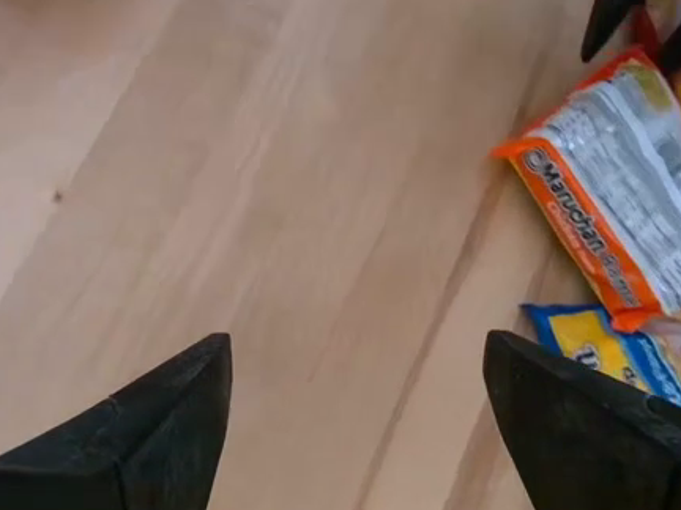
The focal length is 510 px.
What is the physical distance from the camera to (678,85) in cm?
31.1

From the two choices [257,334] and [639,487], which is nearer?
[639,487]

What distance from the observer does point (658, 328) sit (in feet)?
0.930

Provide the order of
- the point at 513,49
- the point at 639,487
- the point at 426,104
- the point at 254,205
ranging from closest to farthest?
the point at 639,487, the point at 254,205, the point at 426,104, the point at 513,49

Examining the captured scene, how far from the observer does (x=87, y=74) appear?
22.8 centimetres

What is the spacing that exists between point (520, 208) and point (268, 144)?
147mm

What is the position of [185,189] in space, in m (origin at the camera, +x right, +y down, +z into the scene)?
(-0.073, -0.031, 0.237)

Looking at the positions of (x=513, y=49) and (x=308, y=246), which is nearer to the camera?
(x=308, y=246)

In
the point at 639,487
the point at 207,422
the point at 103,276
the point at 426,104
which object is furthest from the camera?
the point at 426,104

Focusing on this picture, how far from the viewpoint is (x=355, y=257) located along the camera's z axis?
0.260 m

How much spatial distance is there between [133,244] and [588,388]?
0.201m

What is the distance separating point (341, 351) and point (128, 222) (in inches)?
4.65

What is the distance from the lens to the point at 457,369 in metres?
0.273

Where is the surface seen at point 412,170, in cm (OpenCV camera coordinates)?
(3.8, -4.5, 27.5)

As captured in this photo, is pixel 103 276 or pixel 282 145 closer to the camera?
pixel 103 276

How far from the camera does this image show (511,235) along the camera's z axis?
0.957 feet

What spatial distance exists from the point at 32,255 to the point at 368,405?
0.170 m

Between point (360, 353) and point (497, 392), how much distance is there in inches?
6.25

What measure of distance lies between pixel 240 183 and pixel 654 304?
217 mm

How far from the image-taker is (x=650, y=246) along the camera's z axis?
10.64 inches

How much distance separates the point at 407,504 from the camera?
0.256m

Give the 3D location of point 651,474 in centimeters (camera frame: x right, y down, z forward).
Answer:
(3.7, 2.6, 6.2)

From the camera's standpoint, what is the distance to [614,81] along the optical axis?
0.950 ft
